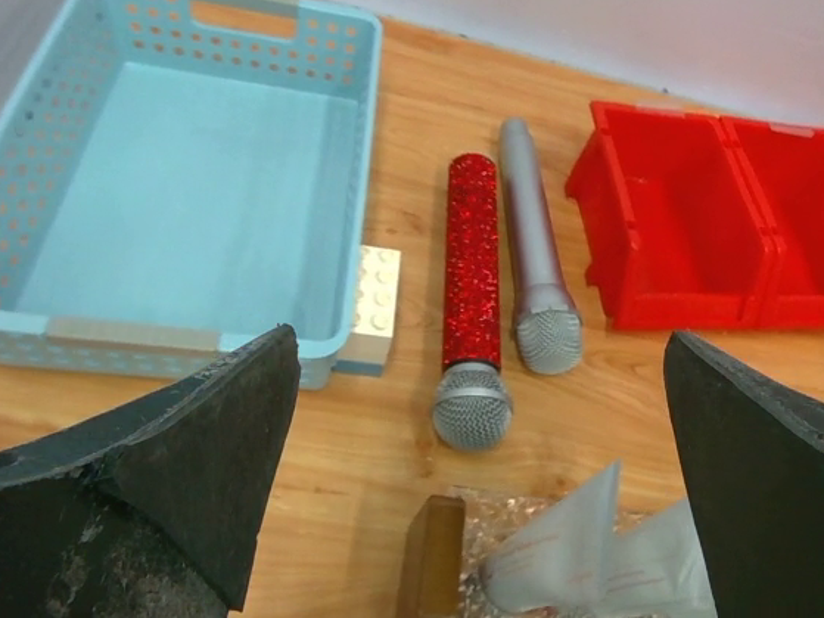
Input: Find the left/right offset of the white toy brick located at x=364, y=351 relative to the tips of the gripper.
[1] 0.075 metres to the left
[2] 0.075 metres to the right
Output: 1
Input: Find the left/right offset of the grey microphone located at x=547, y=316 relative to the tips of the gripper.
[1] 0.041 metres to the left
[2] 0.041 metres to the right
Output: 2
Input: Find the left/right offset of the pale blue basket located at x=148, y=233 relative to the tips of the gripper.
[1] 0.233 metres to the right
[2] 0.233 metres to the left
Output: 2
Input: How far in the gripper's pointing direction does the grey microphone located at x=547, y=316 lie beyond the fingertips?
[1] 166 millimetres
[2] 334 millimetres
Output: 1
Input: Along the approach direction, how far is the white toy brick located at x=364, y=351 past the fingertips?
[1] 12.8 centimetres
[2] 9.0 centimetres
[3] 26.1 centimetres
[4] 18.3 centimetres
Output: 1
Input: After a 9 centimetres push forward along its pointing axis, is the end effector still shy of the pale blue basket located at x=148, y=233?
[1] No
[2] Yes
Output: 2
